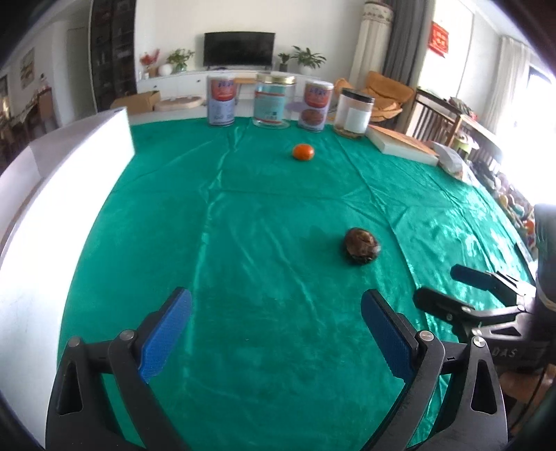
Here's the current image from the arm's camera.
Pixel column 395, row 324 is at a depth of 74 millimetres.
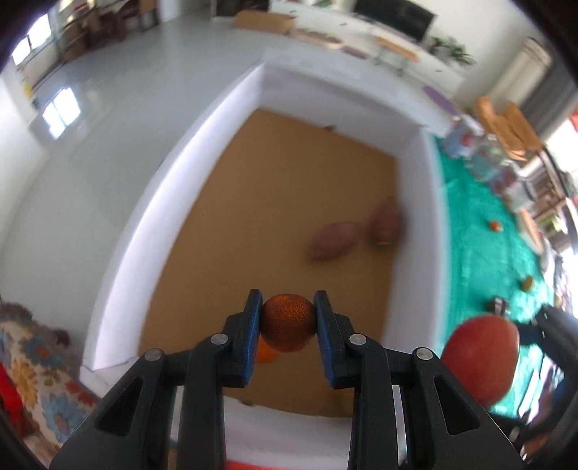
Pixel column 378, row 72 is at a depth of 1601 millimetres.
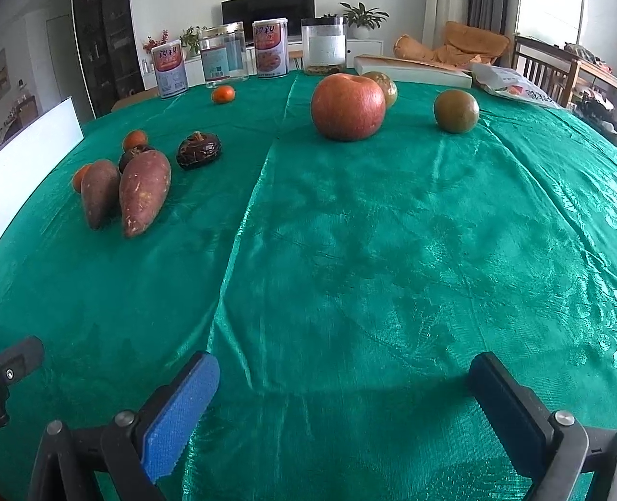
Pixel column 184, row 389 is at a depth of 81 millimetres.
